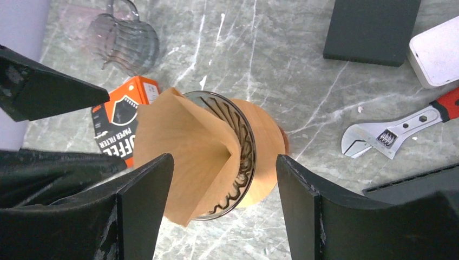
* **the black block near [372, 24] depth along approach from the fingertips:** 22.3 centimetres.
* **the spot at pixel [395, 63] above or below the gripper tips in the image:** Above.
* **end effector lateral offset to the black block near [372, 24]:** Right 18.8 centimetres.
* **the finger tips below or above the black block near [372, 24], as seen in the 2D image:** Below.
